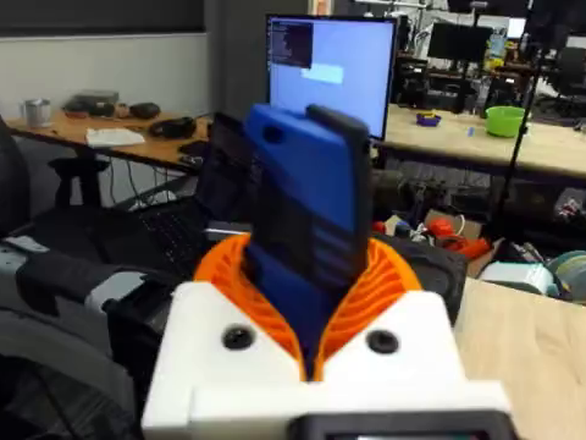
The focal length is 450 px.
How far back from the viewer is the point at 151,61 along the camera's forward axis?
2641 mm

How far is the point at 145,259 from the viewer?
0.815 meters

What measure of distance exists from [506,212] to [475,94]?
8.437 ft

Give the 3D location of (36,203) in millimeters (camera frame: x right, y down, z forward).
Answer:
(-1187, -77, 2064)

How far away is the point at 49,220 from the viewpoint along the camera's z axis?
167.3cm

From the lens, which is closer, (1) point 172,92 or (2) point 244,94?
(1) point 172,92

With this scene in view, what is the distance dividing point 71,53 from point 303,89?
1.253 m

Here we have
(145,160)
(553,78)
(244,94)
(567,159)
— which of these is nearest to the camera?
(145,160)

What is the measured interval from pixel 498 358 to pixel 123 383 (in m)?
0.514

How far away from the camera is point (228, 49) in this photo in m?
3.173

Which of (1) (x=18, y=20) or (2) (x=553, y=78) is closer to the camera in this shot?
(1) (x=18, y=20)

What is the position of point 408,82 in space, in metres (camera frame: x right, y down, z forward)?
(0.756, -0.903, 2.915)

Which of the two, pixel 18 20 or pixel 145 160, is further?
pixel 18 20

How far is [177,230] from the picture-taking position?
909 mm

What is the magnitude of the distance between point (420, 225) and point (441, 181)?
2118mm

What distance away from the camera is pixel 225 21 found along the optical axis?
122.21 inches

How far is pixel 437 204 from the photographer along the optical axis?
108.91 inches

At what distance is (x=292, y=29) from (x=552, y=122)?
431.6 centimetres

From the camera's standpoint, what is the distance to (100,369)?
16.05 inches

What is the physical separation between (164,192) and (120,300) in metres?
2.653

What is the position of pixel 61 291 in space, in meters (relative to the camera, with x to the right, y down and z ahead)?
(-0.205, 0.063, 0.397)

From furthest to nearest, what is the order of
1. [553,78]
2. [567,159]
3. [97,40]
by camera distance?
[553,78], [97,40], [567,159]

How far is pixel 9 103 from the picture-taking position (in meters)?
1.889
